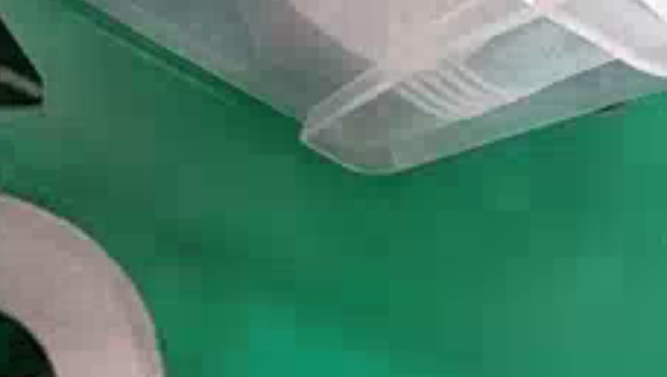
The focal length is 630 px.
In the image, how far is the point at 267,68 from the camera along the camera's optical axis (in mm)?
200

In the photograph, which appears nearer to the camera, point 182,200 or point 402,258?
point 182,200

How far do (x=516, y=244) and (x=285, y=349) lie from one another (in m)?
0.11

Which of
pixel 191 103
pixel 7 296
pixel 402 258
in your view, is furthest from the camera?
pixel 402 258

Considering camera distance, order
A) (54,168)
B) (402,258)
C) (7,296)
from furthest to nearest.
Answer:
1. (402,258)
2. (54,168)
3. (7,296)

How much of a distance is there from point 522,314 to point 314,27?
15.7 centimetres

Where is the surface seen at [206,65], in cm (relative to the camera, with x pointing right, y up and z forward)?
(-4.3, 4.1, 21.4)

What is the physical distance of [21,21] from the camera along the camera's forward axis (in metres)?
0.19

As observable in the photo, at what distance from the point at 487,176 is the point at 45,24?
17.5 centimetres

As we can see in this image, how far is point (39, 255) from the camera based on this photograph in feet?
0.47

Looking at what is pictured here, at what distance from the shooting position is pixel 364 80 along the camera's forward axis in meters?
0.18

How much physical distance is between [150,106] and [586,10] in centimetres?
14.0

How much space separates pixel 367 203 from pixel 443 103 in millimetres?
72

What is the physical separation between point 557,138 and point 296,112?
0.432 feet

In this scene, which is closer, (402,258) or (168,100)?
(168,100)

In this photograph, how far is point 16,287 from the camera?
142 mm

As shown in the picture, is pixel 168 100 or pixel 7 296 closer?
pixel 7 296

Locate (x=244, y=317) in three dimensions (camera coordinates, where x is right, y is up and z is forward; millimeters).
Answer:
(-30, -43, 209)

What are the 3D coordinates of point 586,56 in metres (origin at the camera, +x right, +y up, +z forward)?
(0.053, 0.027, 0.136)

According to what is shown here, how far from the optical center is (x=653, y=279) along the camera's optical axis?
30.3cm

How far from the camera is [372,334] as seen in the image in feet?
0.75

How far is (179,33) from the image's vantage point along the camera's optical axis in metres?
0.20

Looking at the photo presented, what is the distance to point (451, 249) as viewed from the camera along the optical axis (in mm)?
253
